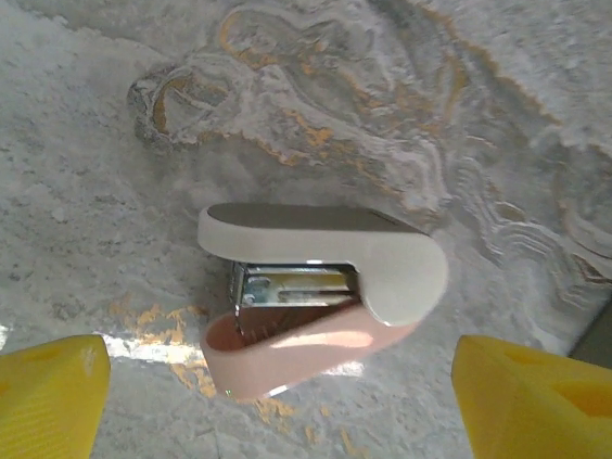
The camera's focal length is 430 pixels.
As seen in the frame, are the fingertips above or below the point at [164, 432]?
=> above
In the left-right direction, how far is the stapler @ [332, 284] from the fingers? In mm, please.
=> right by 13
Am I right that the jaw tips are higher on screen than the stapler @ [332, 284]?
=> no
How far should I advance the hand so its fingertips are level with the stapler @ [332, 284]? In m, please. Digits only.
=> 0.021
